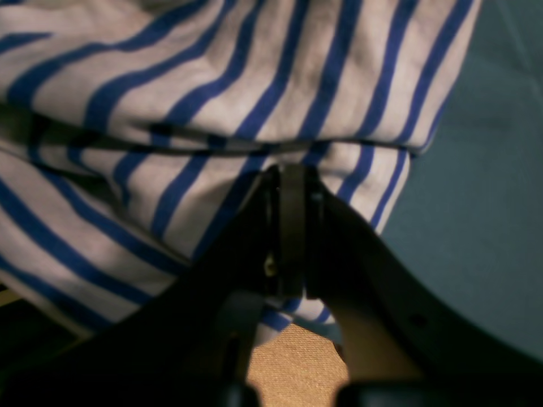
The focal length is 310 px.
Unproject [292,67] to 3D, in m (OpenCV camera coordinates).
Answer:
(0.008, -0.051, 0.115)

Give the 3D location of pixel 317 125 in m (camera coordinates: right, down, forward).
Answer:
(0.017, -0.028, 0.112)

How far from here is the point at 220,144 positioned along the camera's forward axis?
0.396ft

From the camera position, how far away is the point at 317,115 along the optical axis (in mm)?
112

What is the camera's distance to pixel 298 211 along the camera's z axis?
0.092 metres

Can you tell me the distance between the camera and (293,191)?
0.093 meters

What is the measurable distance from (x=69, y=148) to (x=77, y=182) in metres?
0.018

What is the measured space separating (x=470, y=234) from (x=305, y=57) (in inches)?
4.70

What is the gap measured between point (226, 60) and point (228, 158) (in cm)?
3.8

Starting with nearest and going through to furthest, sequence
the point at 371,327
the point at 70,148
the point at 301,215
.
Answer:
the point at 371,327 < the point at 301,215 < the point at 70,148

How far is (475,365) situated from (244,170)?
97 mm

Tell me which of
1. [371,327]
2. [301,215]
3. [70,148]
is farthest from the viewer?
[70,148]

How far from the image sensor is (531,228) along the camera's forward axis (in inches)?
5.72

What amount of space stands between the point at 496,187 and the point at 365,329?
0.415ft

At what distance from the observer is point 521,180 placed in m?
0.145

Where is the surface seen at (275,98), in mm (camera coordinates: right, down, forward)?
(2, -39, 116)

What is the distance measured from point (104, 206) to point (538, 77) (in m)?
0.212

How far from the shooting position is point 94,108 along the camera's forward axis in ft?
0.365

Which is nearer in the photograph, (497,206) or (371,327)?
(371,327)

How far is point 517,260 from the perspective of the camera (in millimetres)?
147

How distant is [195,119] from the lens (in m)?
0.112

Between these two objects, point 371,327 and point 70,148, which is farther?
point 70,148

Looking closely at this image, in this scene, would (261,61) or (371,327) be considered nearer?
(371,327)
